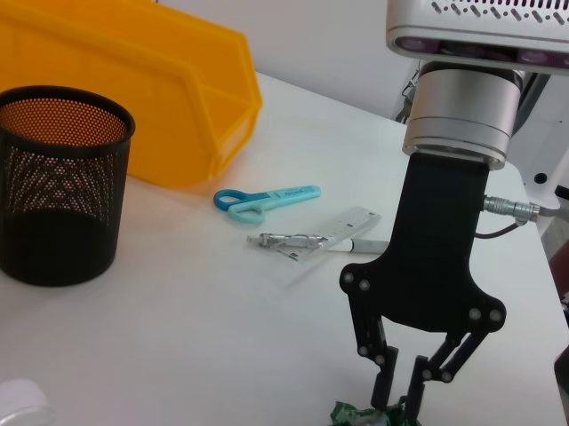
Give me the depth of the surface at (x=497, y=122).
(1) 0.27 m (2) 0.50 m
1

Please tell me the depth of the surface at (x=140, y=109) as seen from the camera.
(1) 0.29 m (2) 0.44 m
2

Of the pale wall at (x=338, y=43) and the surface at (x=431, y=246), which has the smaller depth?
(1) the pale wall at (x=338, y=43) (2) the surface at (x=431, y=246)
2

